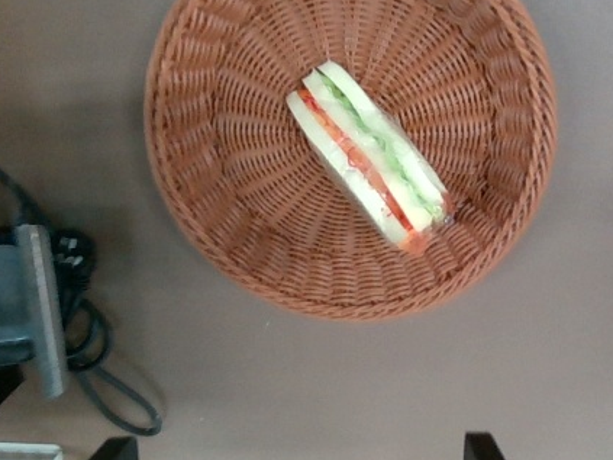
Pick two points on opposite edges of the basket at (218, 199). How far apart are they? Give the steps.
Actual span ≈ 29.0 cm
Edge pixels: (145, 114), (555, 114)
Span in the image = 555 - 145 = 410 px
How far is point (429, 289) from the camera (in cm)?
45.1
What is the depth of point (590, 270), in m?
0.500
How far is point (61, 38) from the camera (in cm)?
43.0
